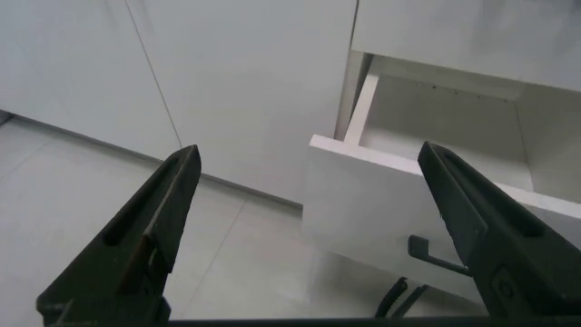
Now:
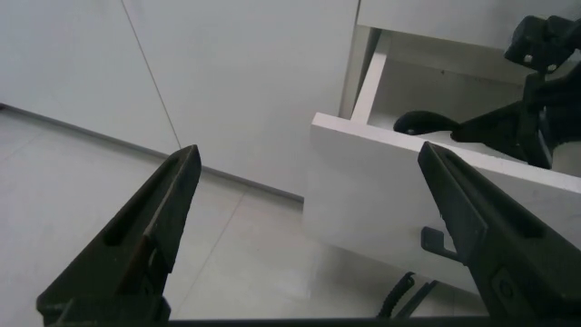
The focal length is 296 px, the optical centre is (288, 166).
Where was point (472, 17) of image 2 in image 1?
[455, 45]
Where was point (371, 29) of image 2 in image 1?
[364, 54]
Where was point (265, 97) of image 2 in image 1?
[266, 112]
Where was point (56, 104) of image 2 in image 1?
[65, 115]
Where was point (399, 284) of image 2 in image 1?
[394, 288]
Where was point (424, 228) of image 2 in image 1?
[411, 236]
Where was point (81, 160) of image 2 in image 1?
[87, 168]
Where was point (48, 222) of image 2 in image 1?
[56, 229]
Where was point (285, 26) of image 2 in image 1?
[286, 49]
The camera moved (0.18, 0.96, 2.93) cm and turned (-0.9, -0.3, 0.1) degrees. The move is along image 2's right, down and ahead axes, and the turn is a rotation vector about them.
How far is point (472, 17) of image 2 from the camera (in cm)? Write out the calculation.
Match in image 1: (455, 45)
Lens distortion: small
Corrected for the turn = (455, 45) rotated by (0.9, 0.3, -0.1) degrees = (458, 39)
Parallax in y = 39 - 17 = 22 px
Pixels from centre = 39 - 166 = -127 px
Depth = (focal length · move down - pixels from centre · move ahead) / parallax = (296 · 0.96 - (-127) · 2.93) / 22 = (284.16 - (-372.11)) / 22 = 656.27 / 22 = 29.8 cm
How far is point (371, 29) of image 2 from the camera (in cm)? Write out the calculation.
Match in image 1: (364, 54)
Lens distortion: small
Corrected for the turn = (364, 54) rotated by (0.9, 0.3, -0.1) degrees = (366, 48)
Parallax in y = 48 - 29 = 19 px
Pixels from centre = 48 - 166 = -118 px
Depth = (focal length · move down - pixels from centre · move ahead) / parallax = (296 · 0.96 - (-118) · 2.93) / 19 = (284.16 - (-345.74)) / 19 = 629.9 / 19 = 33.2 cm
